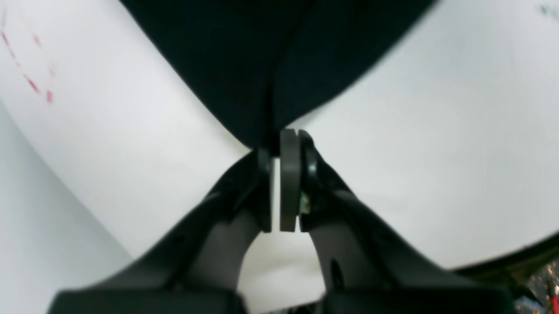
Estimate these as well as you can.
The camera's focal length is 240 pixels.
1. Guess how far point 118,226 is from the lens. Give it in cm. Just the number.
37.1
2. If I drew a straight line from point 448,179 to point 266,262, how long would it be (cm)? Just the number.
18.4
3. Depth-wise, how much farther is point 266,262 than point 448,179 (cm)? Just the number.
11.0
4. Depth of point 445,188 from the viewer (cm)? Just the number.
13.9
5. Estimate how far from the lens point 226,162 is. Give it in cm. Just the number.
20.4
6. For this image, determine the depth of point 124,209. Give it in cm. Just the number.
34.0
